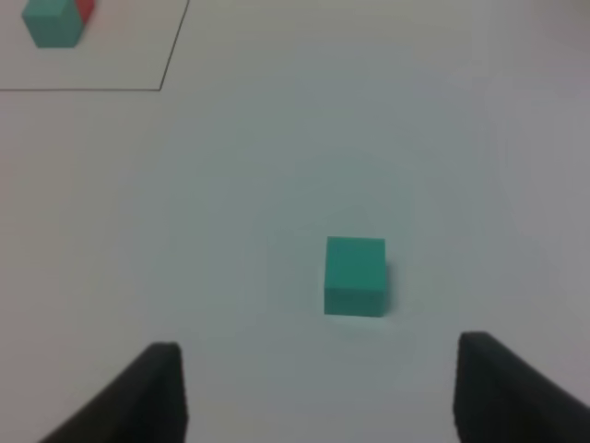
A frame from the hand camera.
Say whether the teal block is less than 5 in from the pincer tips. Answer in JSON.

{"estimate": false}

